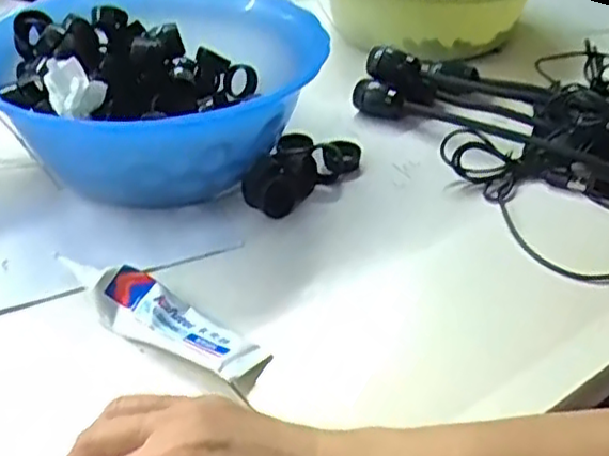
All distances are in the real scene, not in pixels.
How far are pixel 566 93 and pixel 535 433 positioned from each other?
307 mm

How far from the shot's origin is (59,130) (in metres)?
0.423

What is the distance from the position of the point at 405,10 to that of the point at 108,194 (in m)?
0.363

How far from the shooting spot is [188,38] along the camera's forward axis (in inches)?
23.97

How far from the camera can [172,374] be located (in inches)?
15.42

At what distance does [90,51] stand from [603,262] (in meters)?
0.417

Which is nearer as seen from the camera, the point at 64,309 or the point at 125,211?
the point at 64,309

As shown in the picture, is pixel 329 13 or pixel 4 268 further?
pixel 329 13

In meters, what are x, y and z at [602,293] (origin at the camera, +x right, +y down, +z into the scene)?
(0.180, 0.039, 0.450)

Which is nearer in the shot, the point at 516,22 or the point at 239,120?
the point at 239,120

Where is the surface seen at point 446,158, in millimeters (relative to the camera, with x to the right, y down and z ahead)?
(103, -50, 534)

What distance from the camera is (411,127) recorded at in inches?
23.63

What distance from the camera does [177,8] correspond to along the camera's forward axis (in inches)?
24.27

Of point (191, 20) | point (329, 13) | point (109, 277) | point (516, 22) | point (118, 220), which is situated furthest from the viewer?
point (329, 13)

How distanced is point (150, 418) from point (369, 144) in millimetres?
316

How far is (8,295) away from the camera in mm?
432

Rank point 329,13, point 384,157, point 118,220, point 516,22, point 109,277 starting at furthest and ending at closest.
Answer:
point 329,13 → point 516,22 → point 384,157 → point 118,220 → point 109,277

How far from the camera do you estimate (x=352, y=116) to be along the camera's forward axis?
613 millimetres

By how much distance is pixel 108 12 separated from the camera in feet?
1.868

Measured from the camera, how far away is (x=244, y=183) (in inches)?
19.92

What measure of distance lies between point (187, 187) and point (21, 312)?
12.7 centimetres

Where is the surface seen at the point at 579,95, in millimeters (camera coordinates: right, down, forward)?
(197, -95, 527)

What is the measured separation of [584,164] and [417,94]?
15.6 cm
